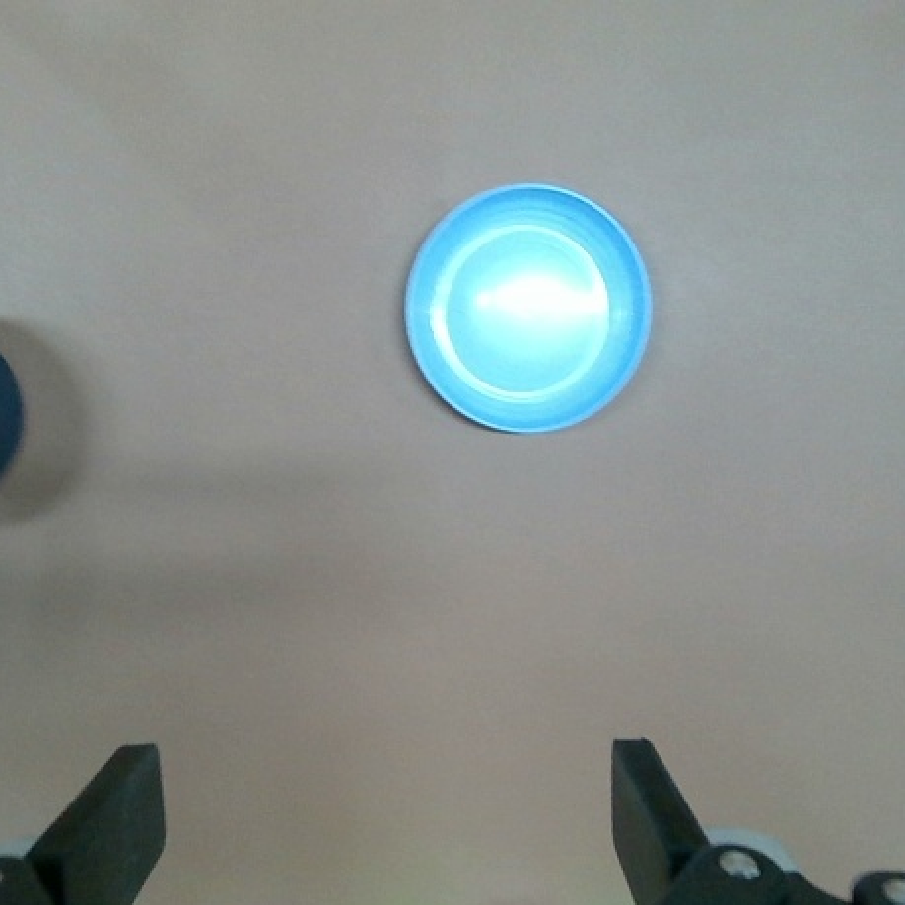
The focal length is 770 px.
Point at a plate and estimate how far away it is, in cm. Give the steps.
Position in the image: (527, 284)
Edge pixels: (528, 184), (528, 432)
Size in the image = 432 - 184 = 248 px
Actual size: about 19.8 cm
Distance = focal length * actual size / size in the image = 770 * 19.8 / 248 = 61.5 cm
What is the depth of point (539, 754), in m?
0.701
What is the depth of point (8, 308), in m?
0.623
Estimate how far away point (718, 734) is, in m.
0.704
